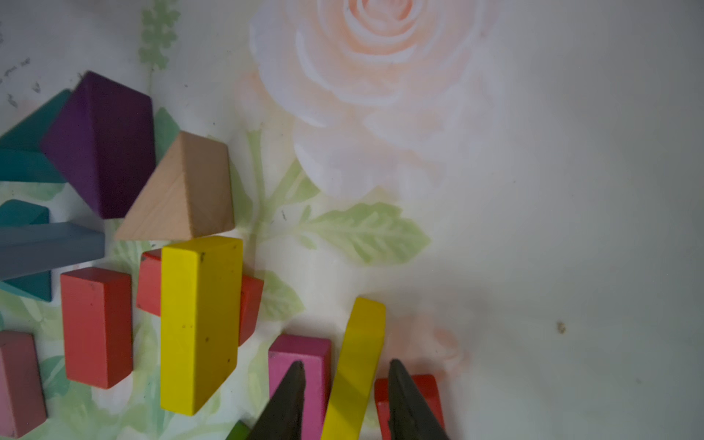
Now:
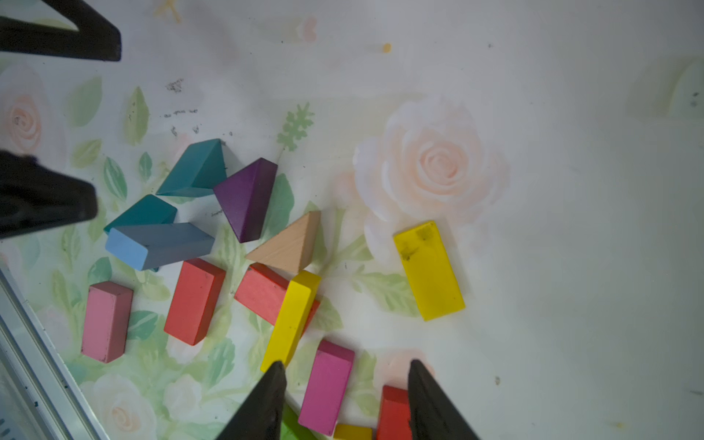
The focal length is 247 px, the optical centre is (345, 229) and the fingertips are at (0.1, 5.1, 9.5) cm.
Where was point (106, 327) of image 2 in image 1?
[2, 391]
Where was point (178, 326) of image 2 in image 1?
[83, 367]
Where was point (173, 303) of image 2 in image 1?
[67, 337]
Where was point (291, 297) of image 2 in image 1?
[171, 277]
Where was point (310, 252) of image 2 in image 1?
[227, 209]
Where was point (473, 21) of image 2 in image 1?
out of view
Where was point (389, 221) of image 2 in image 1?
[328, 125]
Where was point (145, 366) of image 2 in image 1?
[76, 428]
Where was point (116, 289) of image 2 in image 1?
[6, 338]
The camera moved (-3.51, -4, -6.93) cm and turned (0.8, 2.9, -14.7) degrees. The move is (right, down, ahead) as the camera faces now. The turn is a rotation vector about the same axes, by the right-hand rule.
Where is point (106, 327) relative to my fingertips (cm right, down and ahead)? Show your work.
Match in image 1: (2, 391)
Lens distortion: small
Corrected for the turn = (2, 391) rotated by (-0.8, -2.9, 14.7) degrees = (-74, 307)
Shift in x = -74 - 106 = -180 px
Pixels from centre = -74 - 345 = -419 px
Depth = (focal length * move right - pixels from centre * move ahead) / shift = (247 * (-3.51) - (-419) * (-6.93)) / (-180) = (-866.97 - 2903.67) / (-180) = -3770.64 / (-180) = 20.9 cm
Right of the camera: about -20.3 cm
Down from the camera: about 7.7 cm
From the fingertips = (right, down, depth) - fingertips = (-20.3, 7.7, 20.9) - (0.1, 5.1, 9.5) = (-20.4, 2.6, 11.4) cm
Is that point where the fingertips would close? no
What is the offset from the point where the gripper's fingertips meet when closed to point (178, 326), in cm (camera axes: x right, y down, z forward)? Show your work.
Match in image 1: (83, 367)
Lens distortion: small
Corrected for the turn = (83, 367) rotated by (-0.8, -2.9, 14.7) degrees = (24, 302)
Shift in x = 24 - 178 = -154 px
Pixels from centre = 24 - 345 = -321 px
Depth = (focal length * move right - pixels from centre * move ahead) / shift = (247 * (-3.51) - (-321) * (-6.93)) / (-154) = (-866.97 - 2224.53) / (-154) = -3091.5 / (-154) = 20.1 cm
Right of the camera: about -13.6 cm
Down from the camera: about 7.3 cm
From the fingertips = (right, down, depth) - fingertips = (-13.6, 7.3, 20.1) - (0.1, 5.1, 9.5) = (-13.7, 2.2, 10.6) cm
Is that point where the fingertips would close? no
